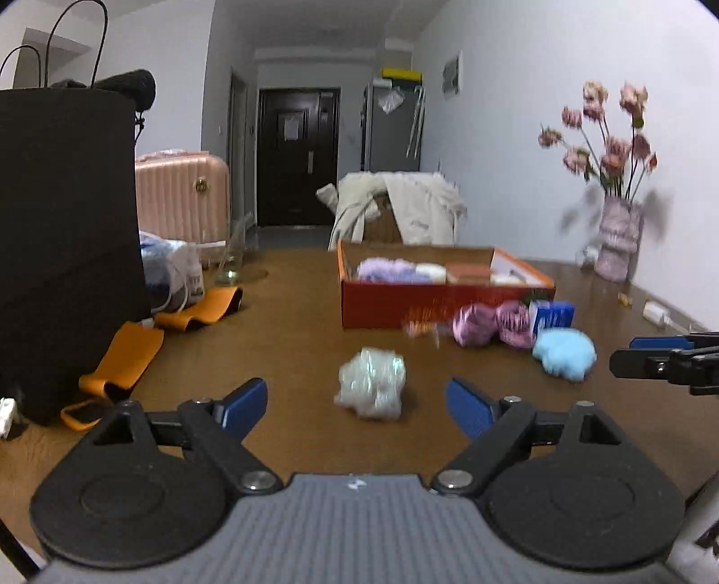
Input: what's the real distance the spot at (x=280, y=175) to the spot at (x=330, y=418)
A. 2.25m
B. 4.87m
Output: B
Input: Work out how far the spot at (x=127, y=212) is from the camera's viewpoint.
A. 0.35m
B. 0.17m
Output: A
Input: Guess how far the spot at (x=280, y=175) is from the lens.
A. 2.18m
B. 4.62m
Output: B
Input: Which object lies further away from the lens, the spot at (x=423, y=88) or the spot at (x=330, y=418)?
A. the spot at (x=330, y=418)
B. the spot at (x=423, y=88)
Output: B
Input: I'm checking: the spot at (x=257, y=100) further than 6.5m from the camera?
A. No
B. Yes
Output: A
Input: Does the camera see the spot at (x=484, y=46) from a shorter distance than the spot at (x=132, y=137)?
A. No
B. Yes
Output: A
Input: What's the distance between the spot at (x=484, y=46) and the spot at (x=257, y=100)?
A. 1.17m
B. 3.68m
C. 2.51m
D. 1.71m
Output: B
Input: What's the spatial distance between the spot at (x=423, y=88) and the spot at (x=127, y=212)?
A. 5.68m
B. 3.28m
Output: B
